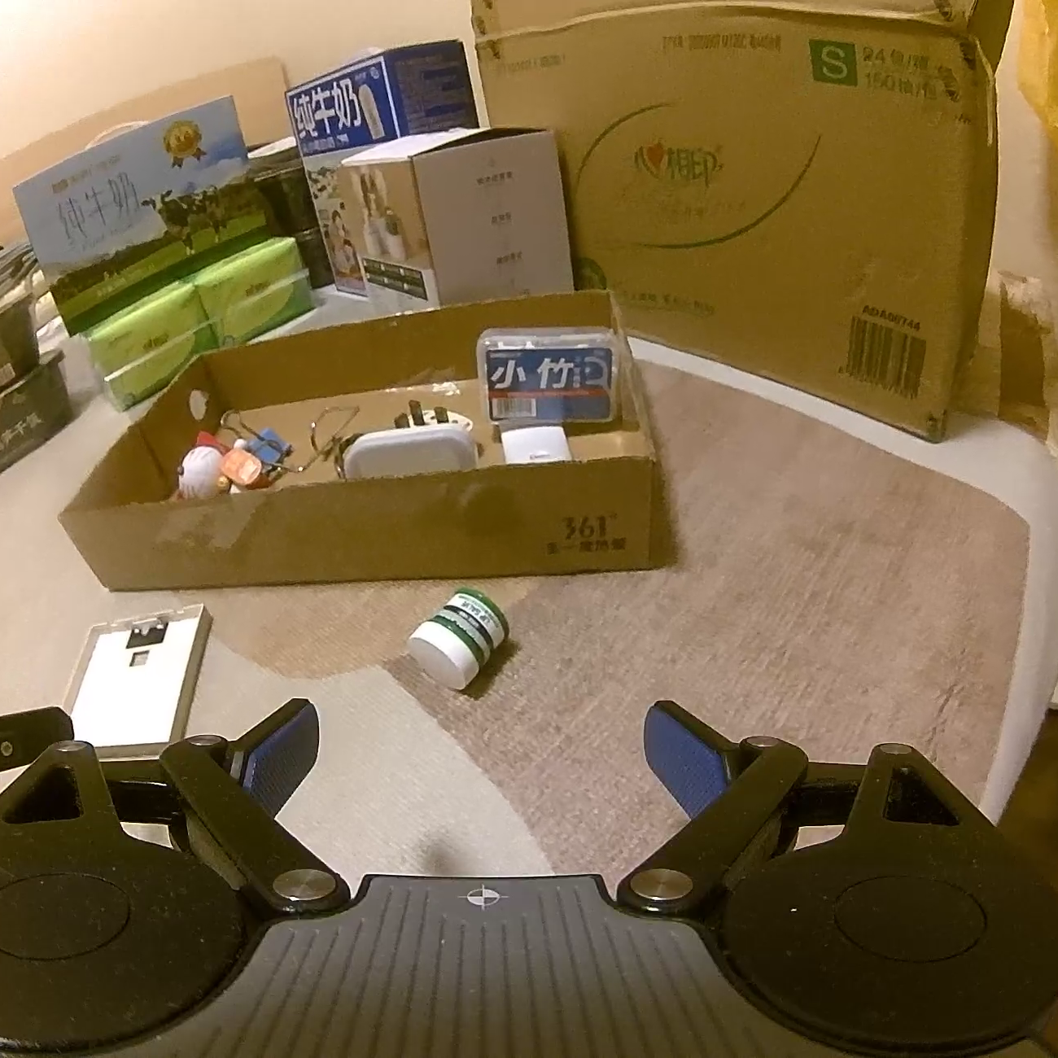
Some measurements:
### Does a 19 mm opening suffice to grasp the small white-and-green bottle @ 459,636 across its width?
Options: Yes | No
No

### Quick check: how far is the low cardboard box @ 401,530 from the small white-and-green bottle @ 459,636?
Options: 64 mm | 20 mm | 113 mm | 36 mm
64 mm

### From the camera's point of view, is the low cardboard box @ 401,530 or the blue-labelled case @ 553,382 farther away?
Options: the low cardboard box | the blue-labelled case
the blue-labelled case

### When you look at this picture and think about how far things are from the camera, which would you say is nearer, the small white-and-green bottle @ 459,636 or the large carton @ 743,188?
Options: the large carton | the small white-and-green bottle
the small white-and-green bottle

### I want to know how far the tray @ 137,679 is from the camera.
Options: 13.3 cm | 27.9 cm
27.9 cm

